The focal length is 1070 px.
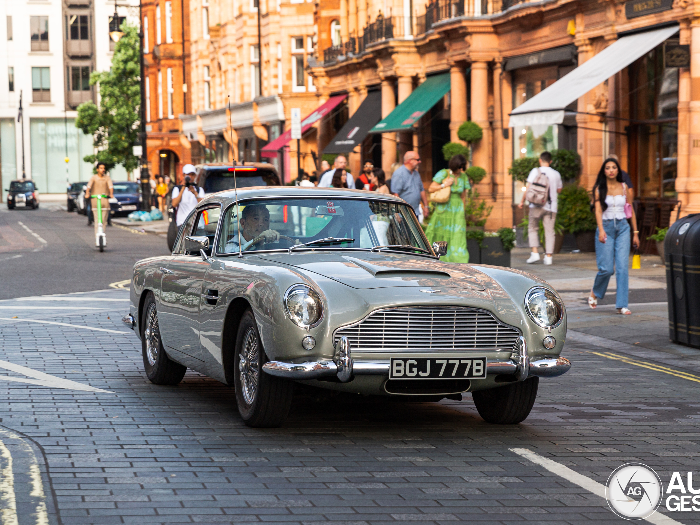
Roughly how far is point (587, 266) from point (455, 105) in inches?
434

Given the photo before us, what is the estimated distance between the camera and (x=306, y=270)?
21.5 ft

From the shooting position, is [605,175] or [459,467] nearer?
[459,467]

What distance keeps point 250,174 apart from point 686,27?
322 inches

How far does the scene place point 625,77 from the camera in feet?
71.8

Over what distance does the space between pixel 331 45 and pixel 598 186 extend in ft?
102

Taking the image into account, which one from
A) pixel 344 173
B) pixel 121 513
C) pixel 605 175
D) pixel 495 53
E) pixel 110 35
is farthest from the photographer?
pixel 110 35

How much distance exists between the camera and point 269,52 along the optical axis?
162 feet

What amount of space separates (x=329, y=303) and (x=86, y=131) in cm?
6376

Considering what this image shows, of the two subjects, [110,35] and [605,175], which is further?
[110,35]

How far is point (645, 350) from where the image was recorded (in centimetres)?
1054

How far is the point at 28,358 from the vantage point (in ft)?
31.4

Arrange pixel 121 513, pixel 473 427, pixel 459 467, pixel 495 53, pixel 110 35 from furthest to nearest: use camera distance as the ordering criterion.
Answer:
pixel 110 35 > pixel 495 53 > pixel 473 427 > pixel 459 467 > pixel 121 513

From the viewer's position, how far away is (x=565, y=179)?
2312 cm

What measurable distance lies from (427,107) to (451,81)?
99 centimetres

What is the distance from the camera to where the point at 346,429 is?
6.72 m

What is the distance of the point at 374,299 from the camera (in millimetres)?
6132

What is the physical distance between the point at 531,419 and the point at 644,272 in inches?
439

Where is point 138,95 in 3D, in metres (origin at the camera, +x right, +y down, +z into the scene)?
(-12.81, -10.09, 65.12)

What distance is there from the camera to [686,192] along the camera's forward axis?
1914 cm

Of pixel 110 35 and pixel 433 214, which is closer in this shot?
pixel 433 214

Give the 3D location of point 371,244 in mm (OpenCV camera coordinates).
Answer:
(150, -123, 7468)

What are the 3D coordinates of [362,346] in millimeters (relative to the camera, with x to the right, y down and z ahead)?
(68, 475, 6105)
